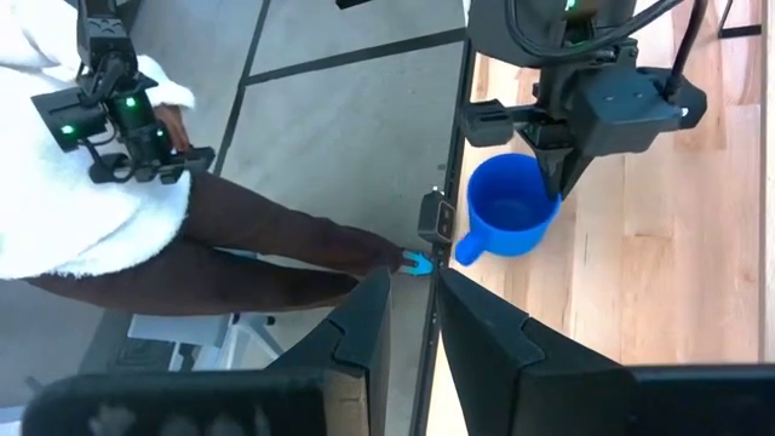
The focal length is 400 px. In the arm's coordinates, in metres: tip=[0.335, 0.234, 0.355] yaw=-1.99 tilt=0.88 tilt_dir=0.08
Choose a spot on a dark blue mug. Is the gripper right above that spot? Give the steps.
Dark blue mug: at (509, 211)
Spot straight below the gripper: (573, 352)
Offset right in the picture ≈ -0.036 m
Offset up in the picture ≈ 0.142 m
Picture right, in the arm's axes = (cos(yaw), sin(yaw)) = (cos(-1.99), sin(-1.99)) = (-0.407, -0.913)
Picture up, in the arm's axes = (-sin(yaw), cos(yaw)) = (0.913, -0.407)
Move = offset right × picture right + offset up × picture up = -0.036 × (-0.407, -0.913) + 0.142 × (0.913, -0.407) = (0.144, -0.025) m
Target = tip + move = (0.335, 0.234) + (0.144, -0.025) = (0.479, 0.209) m
Length of the move = √(0.144² + (-0.025)²) = 0.146 m
Lined up (within 0.02 m)? 0.146 ≥ 0.02, so no
